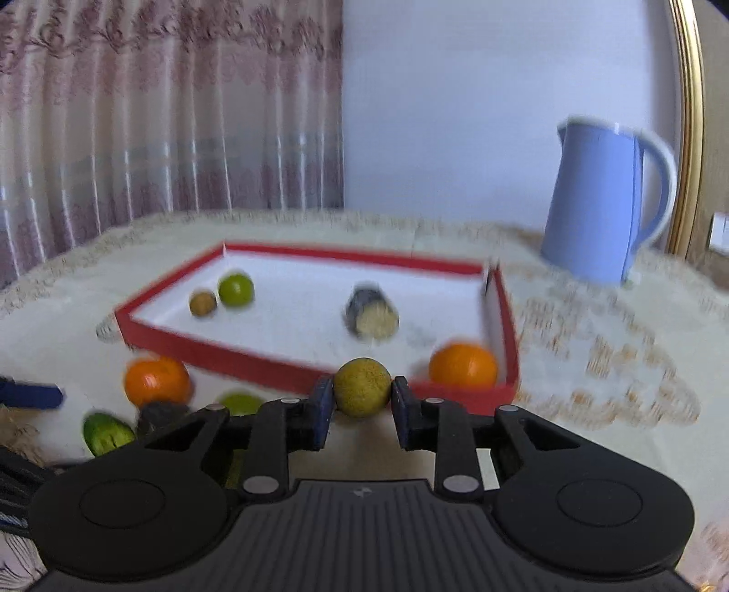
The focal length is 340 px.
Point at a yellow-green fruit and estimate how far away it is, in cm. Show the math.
Position in the image: (363, 381)
Opposite edges: (362, 358), (362, 417)
Apparent size = 417 - 358 = 59 px
Actual size ≈ 2.4 cm
Distance from the camera = focal length × actual size / apparent size = 340 × 2.4 / 59 = 13.8 cm
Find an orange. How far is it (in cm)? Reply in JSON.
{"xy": [150, 379], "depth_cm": 17.7}
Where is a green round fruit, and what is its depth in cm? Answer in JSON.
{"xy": [236, 293], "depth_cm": 30.0}
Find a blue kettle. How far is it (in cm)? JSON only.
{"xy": [593, 233], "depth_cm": 39.0}
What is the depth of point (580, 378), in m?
0.23
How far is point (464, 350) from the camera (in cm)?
19.5
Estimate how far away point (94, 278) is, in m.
0.39
